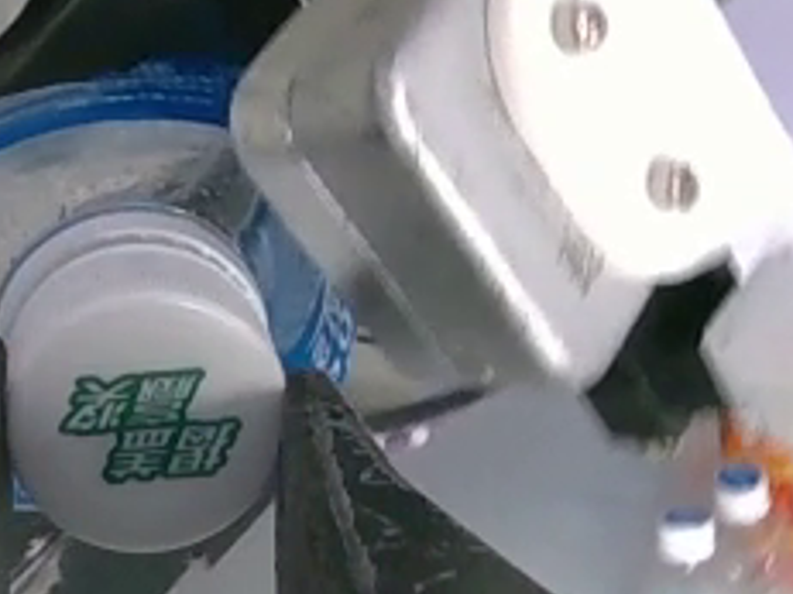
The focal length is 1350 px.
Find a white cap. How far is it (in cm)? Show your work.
Pixel: (145, 379)
Endpoints: (9, 395), (278, 363)
Size in the image = sqrt((278 - 9)**2 + (395 - 363)**2) = 271 px
Physical size ~ 2.7 cm
Distance = focal length * physical size / size in the image = 1350 * 2.7 / 271 = 13.5 cm
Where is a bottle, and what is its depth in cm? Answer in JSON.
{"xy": [77, 224], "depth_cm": 14.2}
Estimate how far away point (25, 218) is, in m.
0.17
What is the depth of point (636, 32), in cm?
12.8
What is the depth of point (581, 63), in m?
0.12
